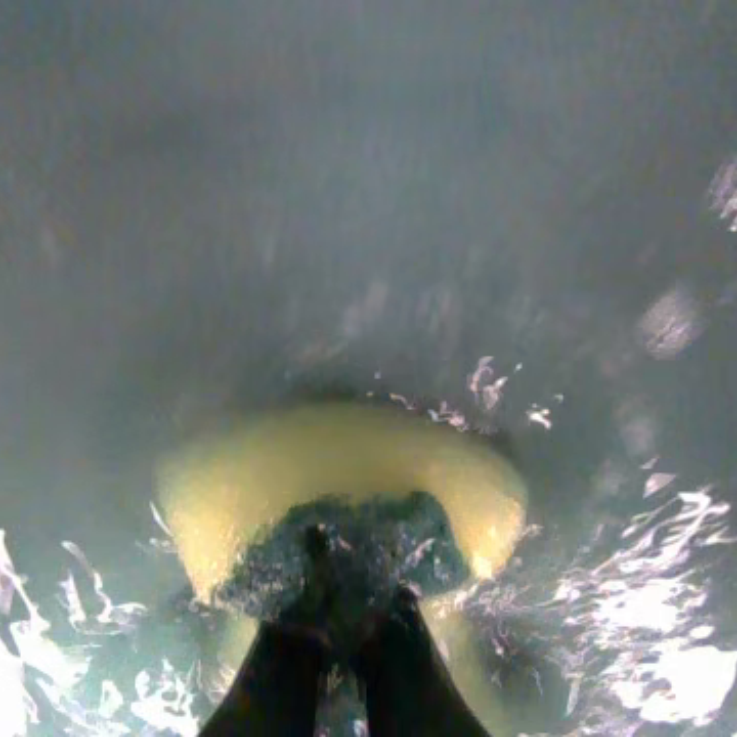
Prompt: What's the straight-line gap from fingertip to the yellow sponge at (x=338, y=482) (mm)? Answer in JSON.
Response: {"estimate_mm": 20}

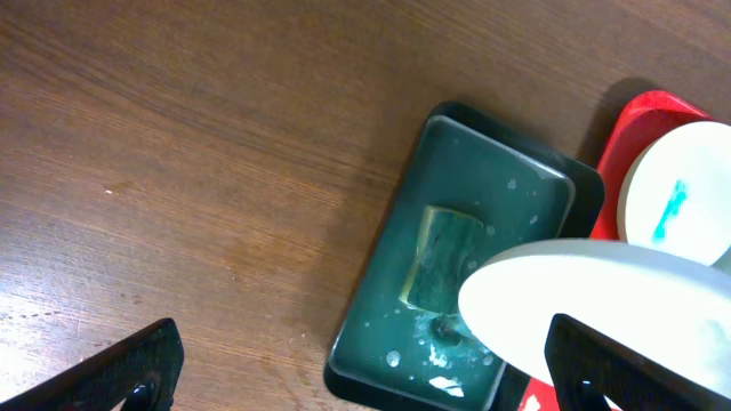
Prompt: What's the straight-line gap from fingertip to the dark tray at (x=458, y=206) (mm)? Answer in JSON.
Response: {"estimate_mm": 279}

